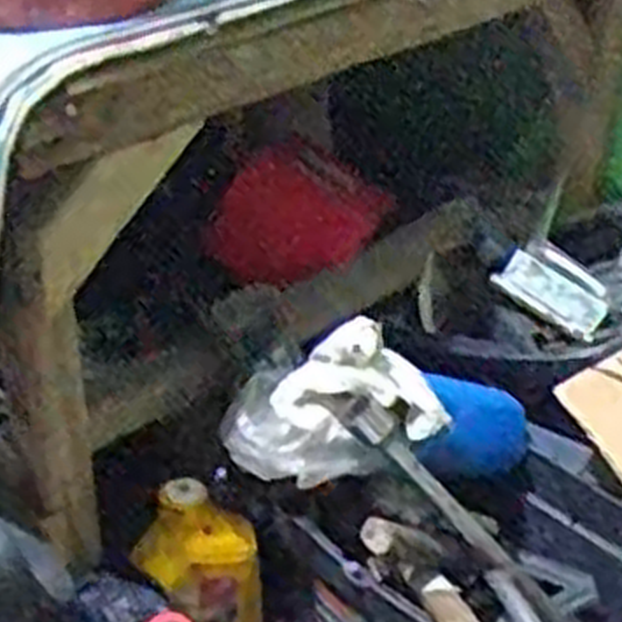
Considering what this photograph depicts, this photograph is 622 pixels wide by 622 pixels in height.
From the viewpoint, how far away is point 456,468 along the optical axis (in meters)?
1.023

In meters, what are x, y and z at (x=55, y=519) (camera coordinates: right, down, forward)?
(-0.215, 0.175, 0.956)

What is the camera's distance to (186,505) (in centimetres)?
94.1

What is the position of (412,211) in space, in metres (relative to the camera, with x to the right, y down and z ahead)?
(0.097, -0.095, 1.086)

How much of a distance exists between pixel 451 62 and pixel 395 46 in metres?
0.089

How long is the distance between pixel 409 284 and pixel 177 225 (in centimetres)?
34.5

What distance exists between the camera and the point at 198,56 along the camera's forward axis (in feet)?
2.491

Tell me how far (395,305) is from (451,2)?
332 mm

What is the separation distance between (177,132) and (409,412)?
262 mm

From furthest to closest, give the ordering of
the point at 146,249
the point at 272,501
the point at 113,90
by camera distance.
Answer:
the point at 272,501
the point at 146,249
the point at 113,90

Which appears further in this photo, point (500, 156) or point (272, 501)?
point (500, 156)

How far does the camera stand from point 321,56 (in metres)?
0.854

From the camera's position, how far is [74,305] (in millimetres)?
852

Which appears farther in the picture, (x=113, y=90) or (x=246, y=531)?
(x=246, y=531)

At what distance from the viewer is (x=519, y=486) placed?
1.029 metres

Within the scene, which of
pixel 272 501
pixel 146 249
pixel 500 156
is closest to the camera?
pixel 146 249

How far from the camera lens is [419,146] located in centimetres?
103.5

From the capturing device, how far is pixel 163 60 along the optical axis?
2.417 feet

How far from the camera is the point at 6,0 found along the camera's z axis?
0.779 meters

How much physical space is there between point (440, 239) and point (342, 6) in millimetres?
362

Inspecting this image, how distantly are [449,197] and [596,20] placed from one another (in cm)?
21.8

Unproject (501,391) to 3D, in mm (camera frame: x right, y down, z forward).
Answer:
(168, 71, 1019)
